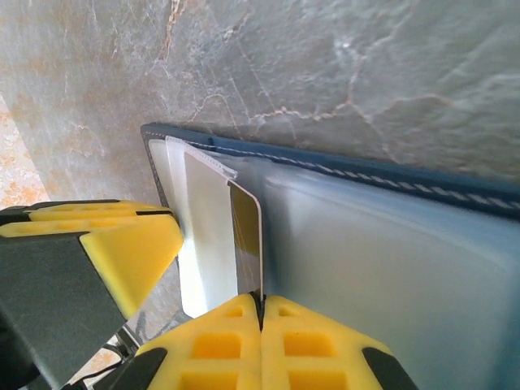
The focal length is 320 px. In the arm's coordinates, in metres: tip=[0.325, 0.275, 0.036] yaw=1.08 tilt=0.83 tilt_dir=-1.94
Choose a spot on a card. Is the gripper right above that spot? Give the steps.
Card: at (244, 244)
Going straight down, the gripper lands at: (279, 300)
Gap right in the image ≈ -0.015 m
Gap up in the image ≈ 0.013 m
Image right, in the arm's axes = (cos(yaw), sin(yaw)) = (cos(1.08), sin(1.08)) = (0.471, 0.882)
Image up, in the arm's axes = (-sin(yaw), cos(yaw)) = (-0.882, 0.471)
Move = gap right * image right + gap up * image up = -0.015 * (0.471, 0.882) + 0.013 * (-0.882, 0.471) = (-0.019, -0.007) m
New position = tip + move = (0.325, 0.275) + (-0.019, -0.007) = (0.306, 0.268) m
Length of the move = sqrt((-0.019)^2 + (-0.007)^2) = 0.02025 m
Lined up (within 0.02 m)? 0.02025 >= 0.02, so no
